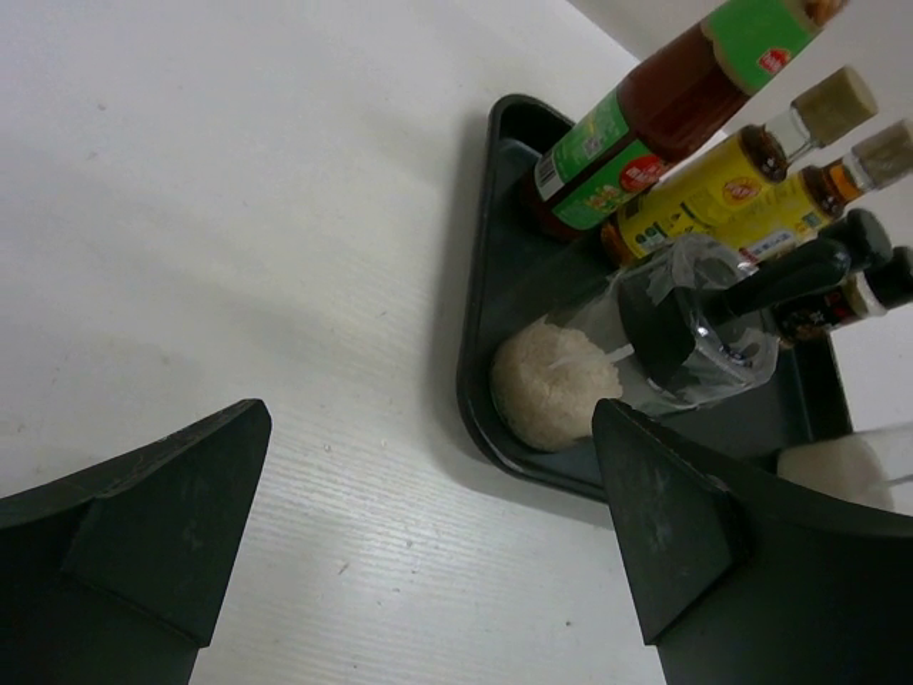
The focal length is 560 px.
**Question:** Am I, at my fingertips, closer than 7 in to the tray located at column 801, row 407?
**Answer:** No

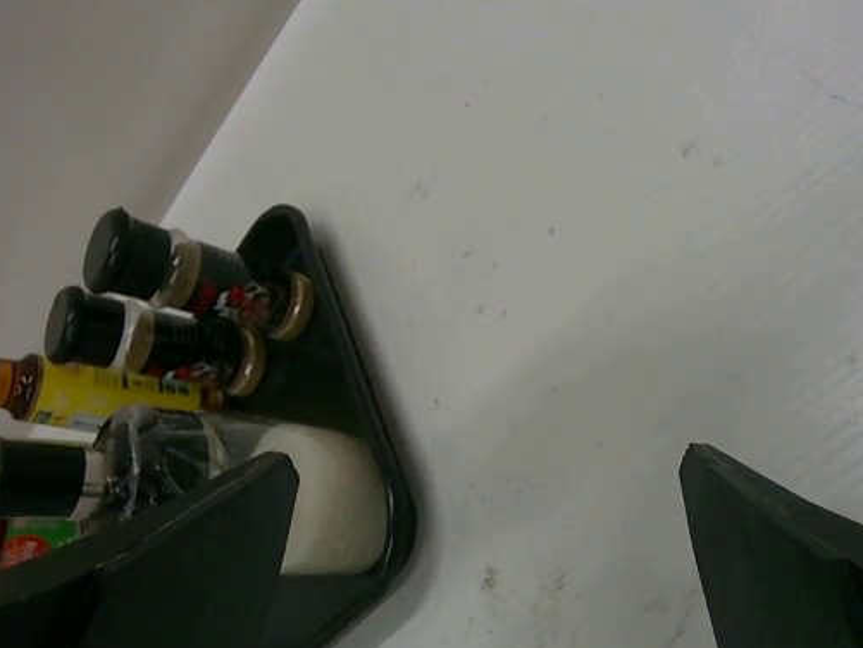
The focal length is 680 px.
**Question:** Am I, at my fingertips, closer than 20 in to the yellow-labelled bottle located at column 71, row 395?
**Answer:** Yes

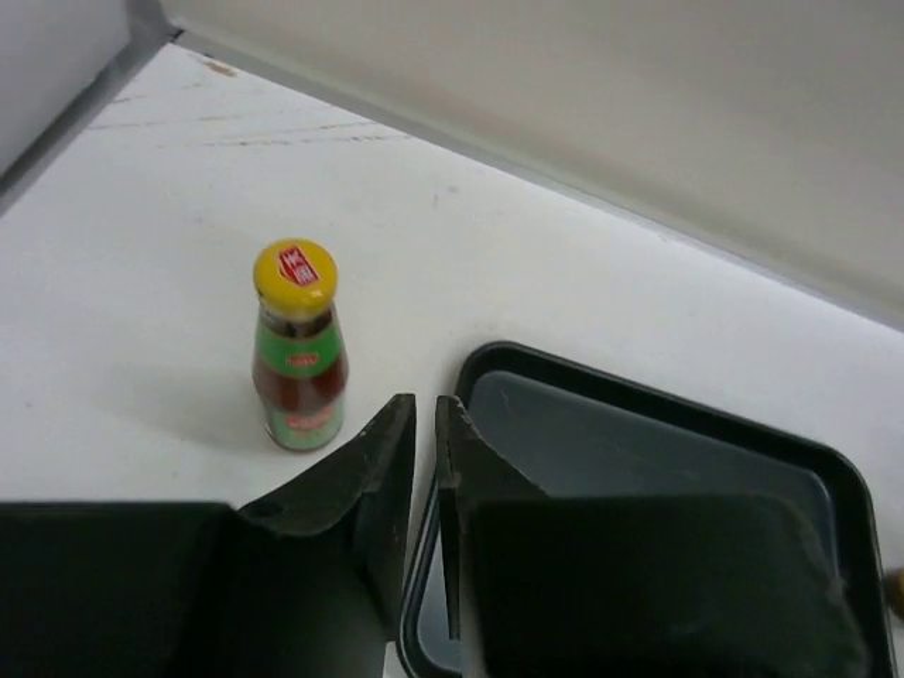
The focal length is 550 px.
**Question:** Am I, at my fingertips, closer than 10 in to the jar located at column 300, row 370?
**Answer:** Yes

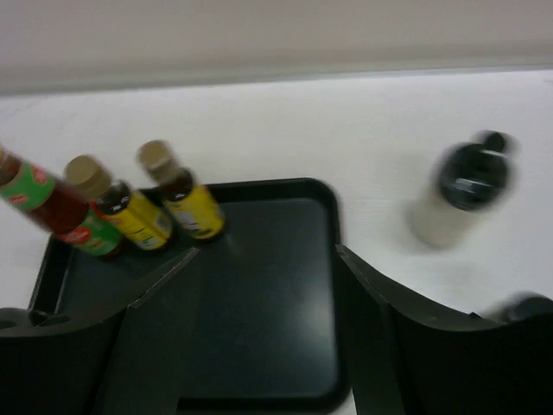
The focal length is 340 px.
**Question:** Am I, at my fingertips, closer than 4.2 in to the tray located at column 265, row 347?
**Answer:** No

